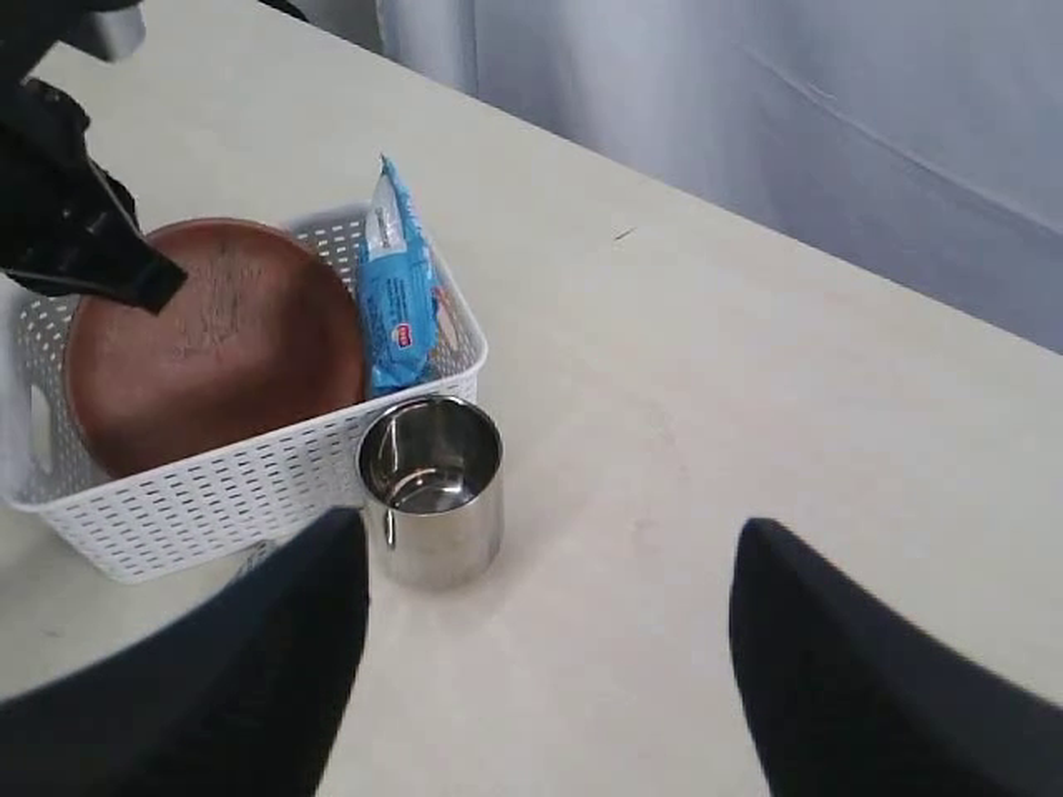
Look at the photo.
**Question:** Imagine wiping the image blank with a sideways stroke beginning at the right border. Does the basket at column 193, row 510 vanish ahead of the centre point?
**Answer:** no

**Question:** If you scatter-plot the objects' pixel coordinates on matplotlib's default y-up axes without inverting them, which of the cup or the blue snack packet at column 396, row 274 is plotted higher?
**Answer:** the cup

